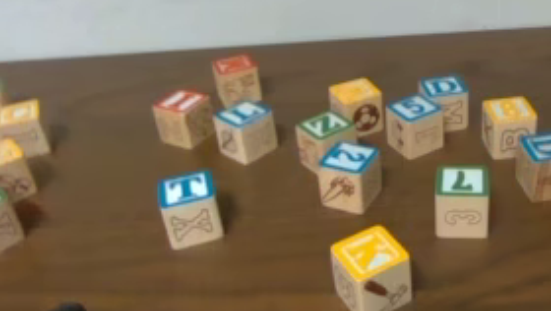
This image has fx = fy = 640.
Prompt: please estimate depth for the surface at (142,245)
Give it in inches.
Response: 15.7

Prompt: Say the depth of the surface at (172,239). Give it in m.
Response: 0.385

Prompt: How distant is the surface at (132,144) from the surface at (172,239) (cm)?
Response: 13.4

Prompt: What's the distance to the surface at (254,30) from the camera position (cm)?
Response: 62.3

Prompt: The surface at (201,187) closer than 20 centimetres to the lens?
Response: No.

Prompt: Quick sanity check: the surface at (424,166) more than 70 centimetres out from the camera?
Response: No.

